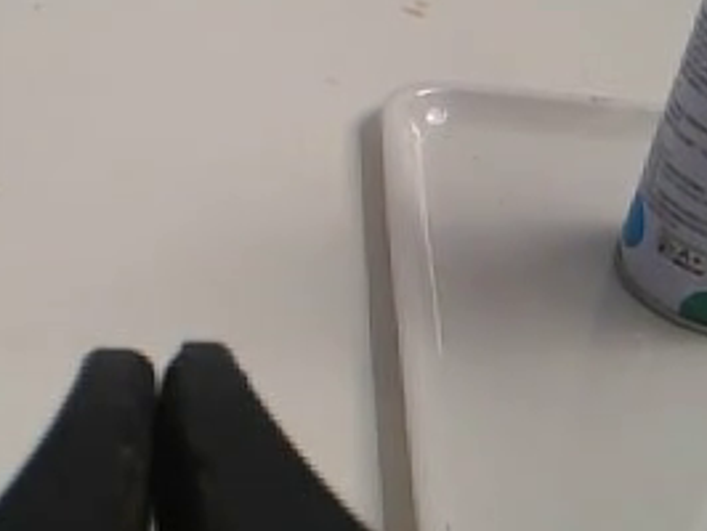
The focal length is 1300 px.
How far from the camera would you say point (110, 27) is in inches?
20.82

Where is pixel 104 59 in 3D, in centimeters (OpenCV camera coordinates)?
(-9.8, -8.1, 50.7)

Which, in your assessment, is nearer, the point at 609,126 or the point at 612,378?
the point at 612,378

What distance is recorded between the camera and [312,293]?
41.5 centimetres

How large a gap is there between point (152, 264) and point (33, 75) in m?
0.123

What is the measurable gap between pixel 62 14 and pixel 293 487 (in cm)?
46.7

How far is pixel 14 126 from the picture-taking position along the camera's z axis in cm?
46.3

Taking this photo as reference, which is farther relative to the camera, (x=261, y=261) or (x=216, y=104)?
(x=216, y=104)

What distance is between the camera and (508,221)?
18.01 inches

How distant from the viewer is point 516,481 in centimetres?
36.7

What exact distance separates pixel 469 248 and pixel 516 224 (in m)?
0.024

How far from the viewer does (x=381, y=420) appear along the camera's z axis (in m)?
0.376

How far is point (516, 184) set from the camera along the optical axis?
0.477 m

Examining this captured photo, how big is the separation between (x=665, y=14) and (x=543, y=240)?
192 millimetres

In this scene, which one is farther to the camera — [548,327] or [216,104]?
[216,104]

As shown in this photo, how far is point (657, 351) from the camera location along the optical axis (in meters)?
0.417

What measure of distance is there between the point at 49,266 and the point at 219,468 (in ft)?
1.043

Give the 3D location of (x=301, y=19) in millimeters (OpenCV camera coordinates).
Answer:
(-21, -104, 553)

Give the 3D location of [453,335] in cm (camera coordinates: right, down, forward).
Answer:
(2.9, 2.1, 40.9)

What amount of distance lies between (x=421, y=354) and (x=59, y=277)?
4.43 inches

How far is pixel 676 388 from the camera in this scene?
404 mm
